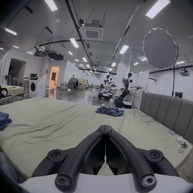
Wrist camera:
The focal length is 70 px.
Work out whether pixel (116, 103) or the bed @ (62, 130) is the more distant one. pixel (116, 103)
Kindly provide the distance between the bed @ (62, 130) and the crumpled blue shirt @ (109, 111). ~574 millimetres
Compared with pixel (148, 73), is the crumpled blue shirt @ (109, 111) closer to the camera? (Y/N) Y
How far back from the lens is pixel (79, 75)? ~7333 millimetres
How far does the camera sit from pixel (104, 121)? ~628 millimetres
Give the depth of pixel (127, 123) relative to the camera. ~624 millimetres
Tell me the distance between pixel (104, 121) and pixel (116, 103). ~2143 millimetres
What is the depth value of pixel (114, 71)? ~7378 millimetres
